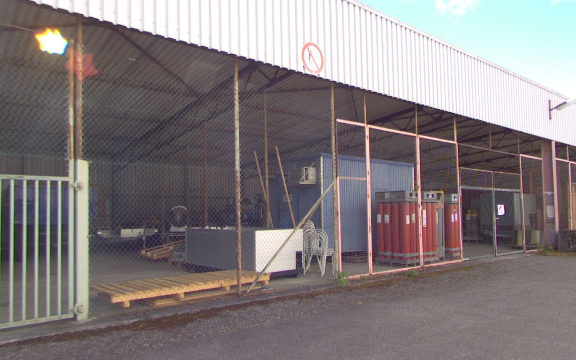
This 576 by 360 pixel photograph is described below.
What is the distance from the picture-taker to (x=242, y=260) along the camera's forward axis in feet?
26.9

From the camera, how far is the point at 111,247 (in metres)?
16.1

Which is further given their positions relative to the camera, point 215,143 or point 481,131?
point 481,131

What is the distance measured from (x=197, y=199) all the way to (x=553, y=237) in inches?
619

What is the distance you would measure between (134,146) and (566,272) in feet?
49.2

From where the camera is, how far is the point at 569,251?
14.5m

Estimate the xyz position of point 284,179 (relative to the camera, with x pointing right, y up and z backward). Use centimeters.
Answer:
(-11, 2, -1024)

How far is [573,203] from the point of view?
1695 centimetres

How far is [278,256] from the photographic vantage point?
8.24 m

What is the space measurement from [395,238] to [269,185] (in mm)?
3411

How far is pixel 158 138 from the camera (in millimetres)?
15238

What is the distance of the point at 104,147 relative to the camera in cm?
1827

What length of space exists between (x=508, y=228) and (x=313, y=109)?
31.4ft

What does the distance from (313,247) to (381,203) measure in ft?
8.95

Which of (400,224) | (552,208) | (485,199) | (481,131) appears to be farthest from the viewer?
(481,131)

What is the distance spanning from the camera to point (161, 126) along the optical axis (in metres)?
15.1

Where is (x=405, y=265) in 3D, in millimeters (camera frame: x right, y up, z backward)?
(2927, -2080, -10735)

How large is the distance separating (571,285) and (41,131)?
16.2m

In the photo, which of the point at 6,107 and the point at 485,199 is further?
the point at 485,199

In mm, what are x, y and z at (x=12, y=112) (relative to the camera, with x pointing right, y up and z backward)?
(-8943, 2122, -12910)

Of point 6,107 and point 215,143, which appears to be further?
point 215,143

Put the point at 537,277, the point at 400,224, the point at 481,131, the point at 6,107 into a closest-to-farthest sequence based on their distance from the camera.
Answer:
1. the point at 537,277
2. the point at 400,224
3. the point at 6,107
4. the point at 481,131

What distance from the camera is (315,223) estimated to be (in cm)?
1107
